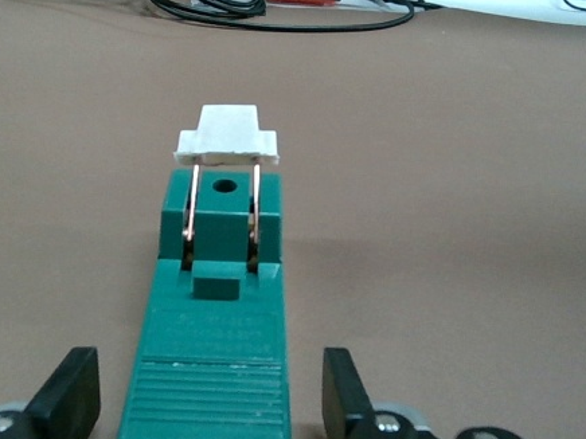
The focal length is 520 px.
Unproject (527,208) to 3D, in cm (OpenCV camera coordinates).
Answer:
(12.0, -0.6, 27.8)

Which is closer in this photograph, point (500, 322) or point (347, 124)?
point (500, 322)

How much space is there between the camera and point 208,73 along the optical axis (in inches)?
15.37

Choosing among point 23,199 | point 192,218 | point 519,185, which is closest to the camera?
point 192,218

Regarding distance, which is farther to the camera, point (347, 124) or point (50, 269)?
point (347, 124)

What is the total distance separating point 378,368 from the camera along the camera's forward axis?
7.35 inches

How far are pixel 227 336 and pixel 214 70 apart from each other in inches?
11.27

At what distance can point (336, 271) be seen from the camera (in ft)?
0.736

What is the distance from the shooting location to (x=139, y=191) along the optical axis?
0.259 meters

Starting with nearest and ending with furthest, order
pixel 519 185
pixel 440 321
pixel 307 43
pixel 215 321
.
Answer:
1. pixel 215 321
2. pixel 440 321
3. pixel 519 185
4. pixel 307 43

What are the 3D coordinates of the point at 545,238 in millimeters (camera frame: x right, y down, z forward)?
(120, 9, 258)

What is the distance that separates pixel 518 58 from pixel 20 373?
1.525 feet

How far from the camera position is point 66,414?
0.416 feet

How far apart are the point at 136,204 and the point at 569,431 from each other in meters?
0.195

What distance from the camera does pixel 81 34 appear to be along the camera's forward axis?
1.438 ft

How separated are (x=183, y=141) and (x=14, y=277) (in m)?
0.089

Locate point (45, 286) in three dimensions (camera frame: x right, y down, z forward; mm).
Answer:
(-99, 27, 201)

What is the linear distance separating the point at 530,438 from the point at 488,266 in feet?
0.271

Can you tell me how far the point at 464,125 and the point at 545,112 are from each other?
7.3 centimetres

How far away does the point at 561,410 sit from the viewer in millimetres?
181

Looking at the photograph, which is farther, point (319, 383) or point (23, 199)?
point (23, 199)

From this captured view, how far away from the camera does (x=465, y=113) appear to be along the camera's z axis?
36.8 cm

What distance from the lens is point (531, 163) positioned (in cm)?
31.8
